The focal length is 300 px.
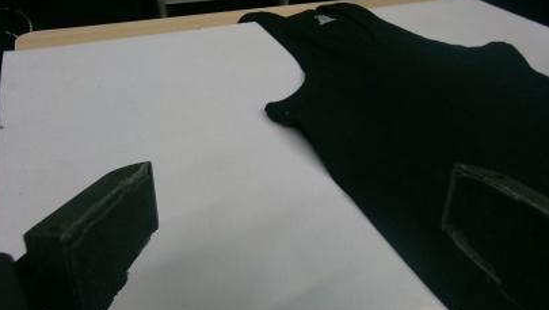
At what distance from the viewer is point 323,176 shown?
0.737ft

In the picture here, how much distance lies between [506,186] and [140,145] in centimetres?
22.5

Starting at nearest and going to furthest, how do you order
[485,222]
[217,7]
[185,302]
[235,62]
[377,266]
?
[485,222], [185,302], [377,266], [235,62], [217,7]

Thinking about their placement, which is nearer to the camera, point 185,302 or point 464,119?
point 185,302

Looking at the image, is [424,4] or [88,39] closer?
[88,39]

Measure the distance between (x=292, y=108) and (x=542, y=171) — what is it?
22.5 cm

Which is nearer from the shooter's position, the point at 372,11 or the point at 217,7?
the point at 372,11

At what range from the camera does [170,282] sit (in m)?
0.161

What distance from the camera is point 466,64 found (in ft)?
1.247

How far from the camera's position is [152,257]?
0.553 feet

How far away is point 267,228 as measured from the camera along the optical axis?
19.0 centimetres

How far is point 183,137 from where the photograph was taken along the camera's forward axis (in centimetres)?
23.9

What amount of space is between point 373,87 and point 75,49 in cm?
32.3

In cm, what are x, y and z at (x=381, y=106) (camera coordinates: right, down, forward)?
(10.7, -4.9, 29.3)

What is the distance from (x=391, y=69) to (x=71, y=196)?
1.113ft

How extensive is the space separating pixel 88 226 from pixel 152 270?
119 millimetres

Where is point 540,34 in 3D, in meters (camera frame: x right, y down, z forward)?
(0.448, -0.204, 0.493)

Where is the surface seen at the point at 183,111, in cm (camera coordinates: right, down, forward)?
(-8.1, -3.9, 26.1)

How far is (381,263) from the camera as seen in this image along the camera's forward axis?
0.594 feet

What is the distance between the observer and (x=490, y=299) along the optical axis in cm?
16.9

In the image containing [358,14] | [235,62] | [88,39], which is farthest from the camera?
[358,14]

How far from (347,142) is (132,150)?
6.77 inches

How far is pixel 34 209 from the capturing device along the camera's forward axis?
0.182 metres
